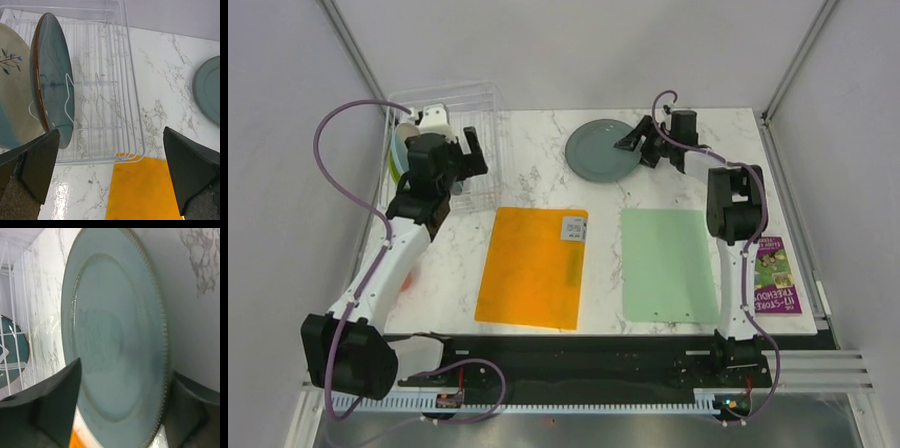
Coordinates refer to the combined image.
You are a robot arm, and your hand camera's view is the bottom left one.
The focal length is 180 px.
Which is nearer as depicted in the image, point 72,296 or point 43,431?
point 43,431

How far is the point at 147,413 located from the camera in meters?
0.142

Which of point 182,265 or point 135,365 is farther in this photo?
point 135,365

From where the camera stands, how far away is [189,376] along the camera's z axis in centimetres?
12.6

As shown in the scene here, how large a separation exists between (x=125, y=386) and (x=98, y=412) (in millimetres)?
63

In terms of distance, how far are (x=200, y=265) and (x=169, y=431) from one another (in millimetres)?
106

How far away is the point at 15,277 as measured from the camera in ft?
2.168

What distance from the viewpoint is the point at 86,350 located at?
24.5cm

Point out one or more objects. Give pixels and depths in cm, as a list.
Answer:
- grey-green plate (111, 333): 19.4 cm
- worktop (212, 297): 10.8 cm

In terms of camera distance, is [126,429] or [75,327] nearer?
[126,429]

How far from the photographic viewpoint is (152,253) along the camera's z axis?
14.4cm

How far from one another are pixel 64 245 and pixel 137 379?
240mm

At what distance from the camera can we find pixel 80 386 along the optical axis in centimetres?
24.8

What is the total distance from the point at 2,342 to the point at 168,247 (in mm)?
520

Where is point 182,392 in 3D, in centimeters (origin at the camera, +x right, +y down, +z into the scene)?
(3.4, 2.5, 8.2)

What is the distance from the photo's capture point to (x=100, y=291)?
0.197 meters

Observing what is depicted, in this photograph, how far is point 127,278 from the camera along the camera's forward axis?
156mm

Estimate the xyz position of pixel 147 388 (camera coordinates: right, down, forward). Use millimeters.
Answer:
(31, 42, 147)
